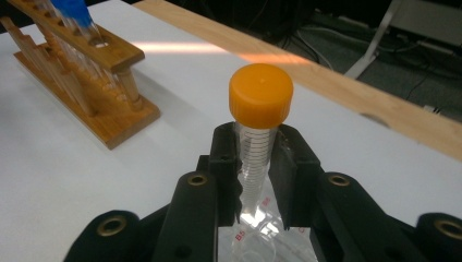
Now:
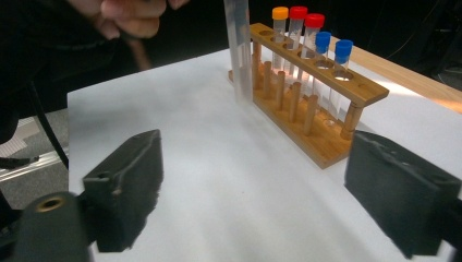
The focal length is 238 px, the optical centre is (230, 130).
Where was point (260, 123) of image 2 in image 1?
[49, 112]
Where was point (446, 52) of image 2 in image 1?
[296, 12]
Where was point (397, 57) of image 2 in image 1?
[261, 19]
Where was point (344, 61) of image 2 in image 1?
[86, 23]
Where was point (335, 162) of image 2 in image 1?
[124, 139]
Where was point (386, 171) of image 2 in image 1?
on the gripper
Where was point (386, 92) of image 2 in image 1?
[139, 53]
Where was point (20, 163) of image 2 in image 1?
out of view
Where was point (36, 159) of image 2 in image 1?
out of view
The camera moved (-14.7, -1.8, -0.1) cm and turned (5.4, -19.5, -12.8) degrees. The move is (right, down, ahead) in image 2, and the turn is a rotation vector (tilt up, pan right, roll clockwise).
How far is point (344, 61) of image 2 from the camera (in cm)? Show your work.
In image 1: (86, 23)
Lens distortion: small
Without the rotation = (86, 23) rotated by (-5.4, 19.5, 12.8) degrees = (203, 43)
Parallax in x = 203 − 344 = -141 px
Pixels from centre = 203 − 230 = -27 px
Depth = (focal length × move right − pixels from centre × move ahead) / parallax = (238 × (-14.7) − (-27) × (-0.1)) / (-141) = (-3498.6 − 2.7) / (-141) = -3501.3 / (-141) = 24.8 cm
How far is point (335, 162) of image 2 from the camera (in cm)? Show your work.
In image 1: (124, 139)
Lens distortion: small
Without the rotation = (124, 139) rotated by (-5.4, 19.5, 12.8) degrees = (209, 147)
Parallax in x = 209 − 335 = -126 px
Pixels from centre = 209 − 230 = -21 px
Depth = (focal length × move right − pixels from centre × move ahead) / parallax = (238 × (-14.7) − (-21) × (-0.1)) / (-126) = (-3498.6 − 2.1) / (-126) = -3500.7 / (-126) = 27.8 cm
